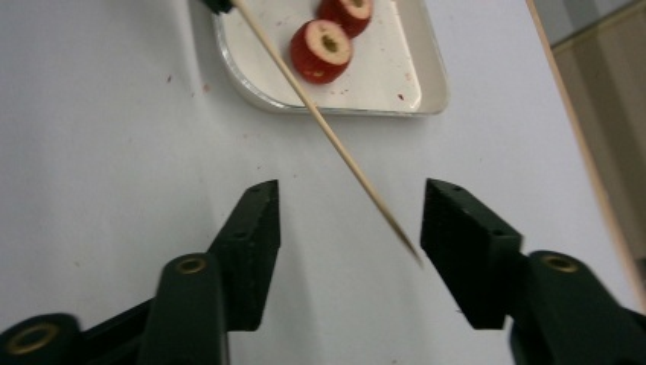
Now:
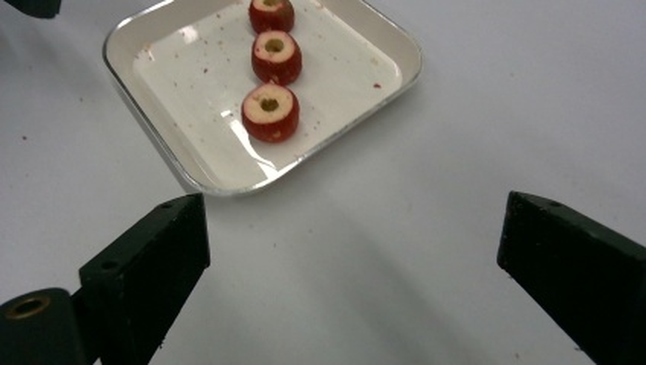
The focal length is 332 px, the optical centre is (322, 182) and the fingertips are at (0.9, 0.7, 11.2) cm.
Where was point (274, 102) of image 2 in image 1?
[333, 45]
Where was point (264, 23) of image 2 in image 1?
out of view
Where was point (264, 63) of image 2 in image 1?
[339, 5]
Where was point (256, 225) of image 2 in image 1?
[250, 139]
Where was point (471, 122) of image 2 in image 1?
[444, 173]
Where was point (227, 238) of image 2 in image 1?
[219, 133]
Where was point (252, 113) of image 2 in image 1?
[312, 38]
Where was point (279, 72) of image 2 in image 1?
[345, 23]
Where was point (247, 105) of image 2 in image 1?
[311, 28]
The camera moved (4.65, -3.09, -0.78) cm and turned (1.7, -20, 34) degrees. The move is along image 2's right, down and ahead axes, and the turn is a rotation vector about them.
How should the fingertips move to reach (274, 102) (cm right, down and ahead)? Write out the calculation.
In image 1: (333, 45)
Lens distortion: small
Corrected for the turn = (333, 45) rotated by (-1.7, 20, -34) degrees = (367, 36)
Disparity in x = 367 - 274 = 93 px
Pixels from centre = 367 - 322 = 45 px
Depth = (focal length · move right - pixels from centre · move ahead) / disparity = (332 · 4.65 - 45 · (-0.78)) / 93 = (1543.8 - (-35.1)) / 93 = 1578.9 / 93 = 17.0 cm
Right of the camera = (x - centre x) · depth / focal length = (274 - 322) · 17.0 / 332 = -2.5 cm
Down from the camera = (y - centre y) · depth / focal length = (102 - 182) · 17.0 / 332 = -4.1 cm
From the fingertips = (right, down, depth) - fingertips = (-2.5, -4.1, 17.0) - (0.9, 0.7, 11.2) = (-3.4, -4.8, 5.8) cm
Between the fingers? no
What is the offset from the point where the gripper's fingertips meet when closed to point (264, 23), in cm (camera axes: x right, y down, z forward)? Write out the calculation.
In image 1: out of view, so can't triangulate
Depth by eye ≈ 20.7 cm
Right of the camera = (x - centre x) · depth / focal length = (264 - 322) · 20.7 / 332 = -3.6 cm
Down from the camera = (y - centre y) · depth / focal length = (23 - 182) · 20.7 / 332 = -9.9 cm
From the fingertips = (right, down, depth) - fingertips = (-3.6, -9.9, 20.7) - (0.9, 0.7, 11.2) = (-4.5, -10.6, 9.5) cm
Between the fingers? no
